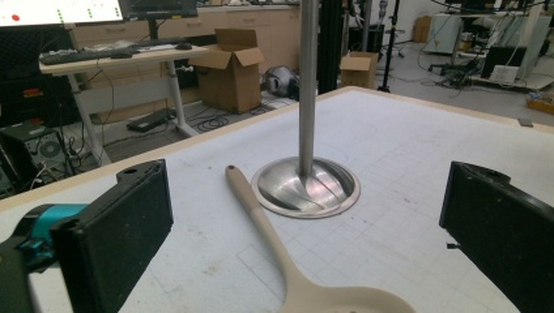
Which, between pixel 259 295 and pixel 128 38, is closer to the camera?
pixel 259 295

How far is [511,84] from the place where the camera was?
9.435 ft

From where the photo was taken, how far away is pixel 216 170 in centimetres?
43.7

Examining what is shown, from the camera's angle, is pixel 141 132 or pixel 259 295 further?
pixel 141 132

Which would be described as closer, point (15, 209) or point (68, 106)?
point (15, 209)

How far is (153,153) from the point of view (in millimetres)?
493

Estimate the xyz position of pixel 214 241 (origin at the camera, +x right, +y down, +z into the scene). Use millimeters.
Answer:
(-67, 92, 304)

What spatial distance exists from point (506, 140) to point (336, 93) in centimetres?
39.7

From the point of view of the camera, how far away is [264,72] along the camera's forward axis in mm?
2915

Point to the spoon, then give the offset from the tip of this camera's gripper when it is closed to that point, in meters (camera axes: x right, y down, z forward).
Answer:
[275,240], offset (-0.012, 0.079, 0.177)

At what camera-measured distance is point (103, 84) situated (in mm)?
1775

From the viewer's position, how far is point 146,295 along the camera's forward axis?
24.9 cm

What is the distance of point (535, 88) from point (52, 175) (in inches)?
156.31

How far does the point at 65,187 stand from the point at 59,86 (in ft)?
7.505

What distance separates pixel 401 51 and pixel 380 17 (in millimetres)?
1240

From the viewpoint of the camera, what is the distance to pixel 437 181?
393 mm

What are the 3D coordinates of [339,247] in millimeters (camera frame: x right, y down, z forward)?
(64, 94, 293)

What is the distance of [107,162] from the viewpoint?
164.1cm
